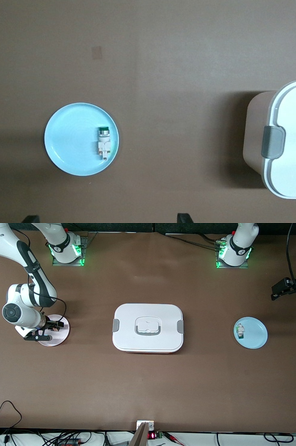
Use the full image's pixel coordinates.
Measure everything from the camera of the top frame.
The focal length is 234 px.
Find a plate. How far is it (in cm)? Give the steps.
Position in the image: (71, 141)
Opposite edges: (55, 112), (108, 166)
Size in the image = √((108 − 55)² + (166 − 112)²) = 76 px
True size ≈ 18.7 cm
Depth = focal length × true size ÷ size in the image = 234 × 18.7 ÷ 76 = 57.6 cm
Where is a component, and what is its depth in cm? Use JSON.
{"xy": [102, 143], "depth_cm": 56.4}
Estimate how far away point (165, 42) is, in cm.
56.4
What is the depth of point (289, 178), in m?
0.461
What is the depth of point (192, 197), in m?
0.626
